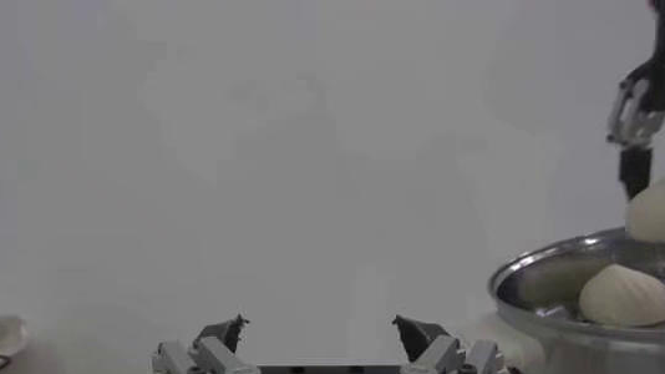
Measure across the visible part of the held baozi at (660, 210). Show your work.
Physical span ≈ 4.7 cm
Opposite edges: (660, 180), (660, 242)
Span in the image = 242 - 180 = 62 px
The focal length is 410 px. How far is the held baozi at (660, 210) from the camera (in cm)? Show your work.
Depth = focal length · physical span / span in the image = 410 · 4.7 / 62 = 31.1 cm
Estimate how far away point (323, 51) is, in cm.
61.4
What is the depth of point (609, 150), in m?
0.626
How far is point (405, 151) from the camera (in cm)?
63.0
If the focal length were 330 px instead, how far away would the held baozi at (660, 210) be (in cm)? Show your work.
Depth = focal length · physical span / span in the image = 330 · 4.7 / 62 = 25.0 cm
